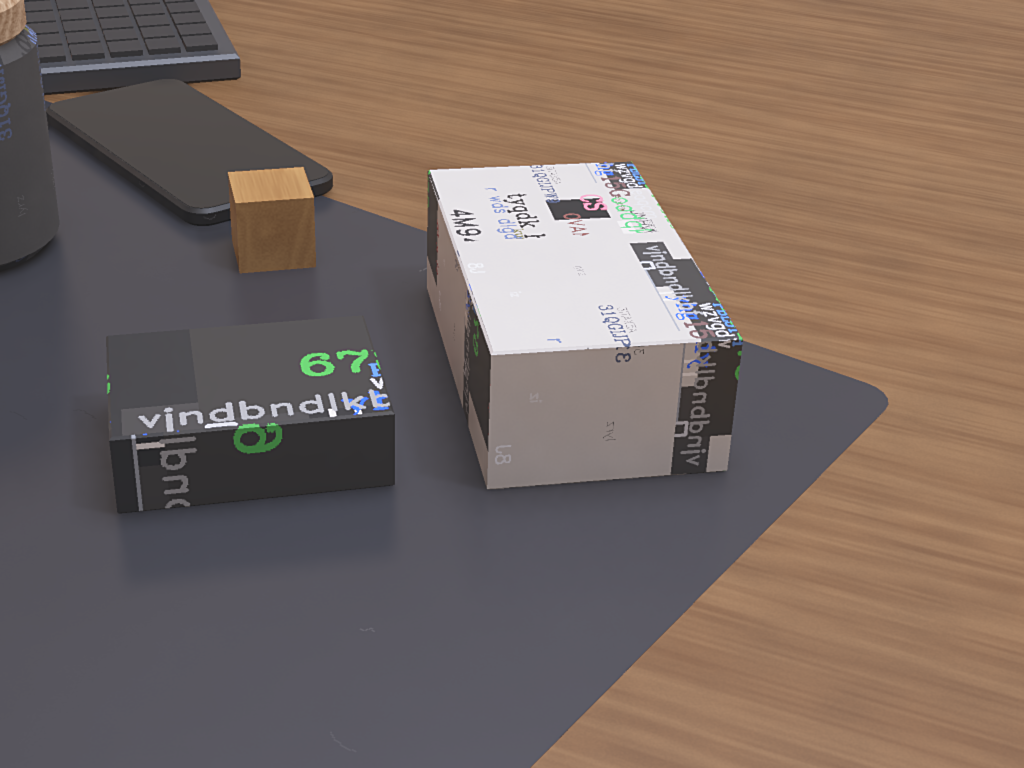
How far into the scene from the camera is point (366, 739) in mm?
415

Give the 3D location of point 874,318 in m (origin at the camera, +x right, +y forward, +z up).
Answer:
(0.141, 0.624, 0.026)

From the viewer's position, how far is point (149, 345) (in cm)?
53.0

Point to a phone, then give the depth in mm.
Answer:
(177, 145), 728 mm

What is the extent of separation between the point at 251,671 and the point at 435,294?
210 millimetres

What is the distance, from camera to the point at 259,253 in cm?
63.7

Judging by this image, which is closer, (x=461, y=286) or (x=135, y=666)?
(x=135, y=666)

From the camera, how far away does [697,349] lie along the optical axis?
1.643ft

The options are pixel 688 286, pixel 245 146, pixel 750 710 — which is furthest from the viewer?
pixel 245 146

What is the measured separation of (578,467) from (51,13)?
48.8cm

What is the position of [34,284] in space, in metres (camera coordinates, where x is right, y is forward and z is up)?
(-0.186, 0.625, 0.039)

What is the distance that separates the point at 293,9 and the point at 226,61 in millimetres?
125

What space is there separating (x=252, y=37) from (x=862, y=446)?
0.480m

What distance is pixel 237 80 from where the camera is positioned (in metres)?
0.827

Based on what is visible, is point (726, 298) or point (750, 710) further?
point (726, 298)

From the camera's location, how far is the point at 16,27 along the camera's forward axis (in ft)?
1.974

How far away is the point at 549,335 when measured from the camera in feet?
1.634

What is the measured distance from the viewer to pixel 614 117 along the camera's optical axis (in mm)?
799
